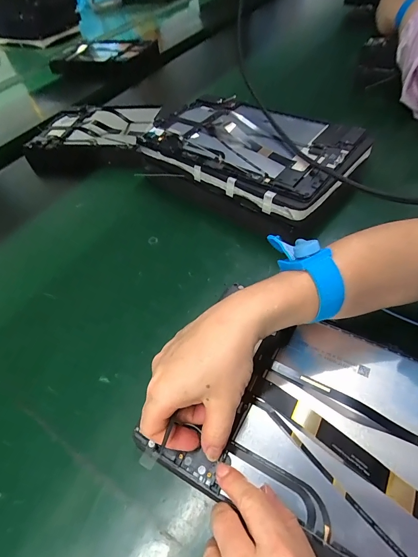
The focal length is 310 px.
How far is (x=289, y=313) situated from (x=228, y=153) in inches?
9.65

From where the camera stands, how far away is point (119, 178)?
461mm

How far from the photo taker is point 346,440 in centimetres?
19.7

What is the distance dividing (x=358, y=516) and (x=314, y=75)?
1.275 m

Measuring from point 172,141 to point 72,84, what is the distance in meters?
0.629

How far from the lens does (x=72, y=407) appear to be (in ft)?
0.832

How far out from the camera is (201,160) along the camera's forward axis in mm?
366

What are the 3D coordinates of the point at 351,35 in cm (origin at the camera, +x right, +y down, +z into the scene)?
(34.9, -59.2, 80.6)

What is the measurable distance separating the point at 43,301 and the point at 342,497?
31.1cm

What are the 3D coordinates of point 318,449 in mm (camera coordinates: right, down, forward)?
(70, 110, 198)

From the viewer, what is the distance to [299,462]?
7.70 inches

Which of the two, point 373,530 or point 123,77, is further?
point 123,77

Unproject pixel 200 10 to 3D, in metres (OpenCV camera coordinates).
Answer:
(-0.038, -1.129, 1.385)

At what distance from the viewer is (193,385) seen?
173mm

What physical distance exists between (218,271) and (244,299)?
149 mm

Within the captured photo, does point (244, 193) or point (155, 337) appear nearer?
point (155, 337)

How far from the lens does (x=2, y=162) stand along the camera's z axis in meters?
0.531

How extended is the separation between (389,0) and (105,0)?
1031 millimetres

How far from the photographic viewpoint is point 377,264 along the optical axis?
20.5 cm

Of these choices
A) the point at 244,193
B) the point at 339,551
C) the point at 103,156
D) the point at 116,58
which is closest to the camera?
the point at 339,551

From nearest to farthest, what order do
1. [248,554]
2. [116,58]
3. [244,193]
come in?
[248,554]
[244,193]
[116,58]

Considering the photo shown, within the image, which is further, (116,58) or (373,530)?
(116,58)

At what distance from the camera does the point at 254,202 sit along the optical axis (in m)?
0.339
